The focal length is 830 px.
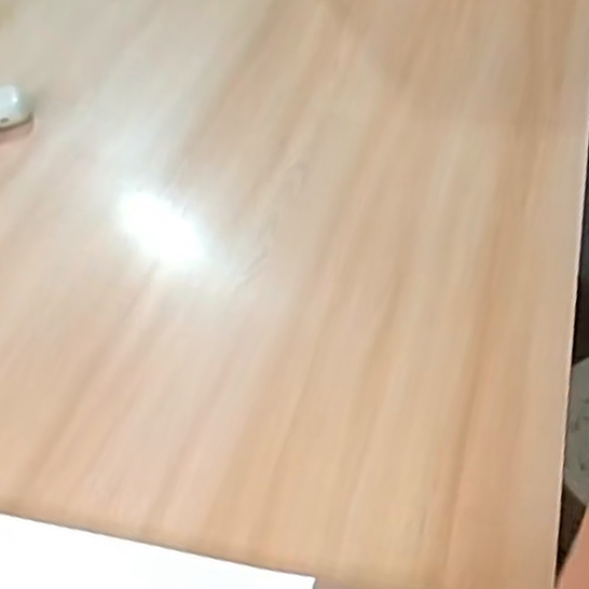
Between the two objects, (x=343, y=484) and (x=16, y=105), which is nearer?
(x=343, y=484)

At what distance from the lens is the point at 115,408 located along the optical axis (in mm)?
545

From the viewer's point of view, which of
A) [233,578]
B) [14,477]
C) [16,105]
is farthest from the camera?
[16,105]

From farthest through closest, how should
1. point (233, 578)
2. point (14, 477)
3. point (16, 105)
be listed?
1. point (16, 105)
2. point (14, 477)
3. point (233, 578)

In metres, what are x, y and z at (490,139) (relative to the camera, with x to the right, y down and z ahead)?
(0.189, -0.149, 0.792)

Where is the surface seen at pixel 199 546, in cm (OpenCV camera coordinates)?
(-5.3, 14.0, 46.9)

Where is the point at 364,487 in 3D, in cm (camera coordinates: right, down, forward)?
(4.3, 11.7, 51.0)

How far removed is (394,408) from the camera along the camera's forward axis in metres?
0.56

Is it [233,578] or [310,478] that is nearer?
[233,578]

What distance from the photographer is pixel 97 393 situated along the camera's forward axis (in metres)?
0.55

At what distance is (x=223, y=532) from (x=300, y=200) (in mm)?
295

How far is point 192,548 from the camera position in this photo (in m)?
0.47

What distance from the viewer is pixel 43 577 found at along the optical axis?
0.47 m

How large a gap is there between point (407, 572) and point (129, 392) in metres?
0.21

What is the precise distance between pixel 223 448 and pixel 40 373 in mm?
140

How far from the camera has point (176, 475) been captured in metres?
0.51

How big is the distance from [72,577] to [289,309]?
234 mm

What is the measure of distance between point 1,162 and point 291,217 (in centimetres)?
27.0

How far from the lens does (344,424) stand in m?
0.55

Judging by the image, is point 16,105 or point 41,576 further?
point 16,105

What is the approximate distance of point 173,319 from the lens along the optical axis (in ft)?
1.95

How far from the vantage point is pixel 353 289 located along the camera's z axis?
2.057ft

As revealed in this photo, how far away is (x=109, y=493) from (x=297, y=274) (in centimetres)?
21.4
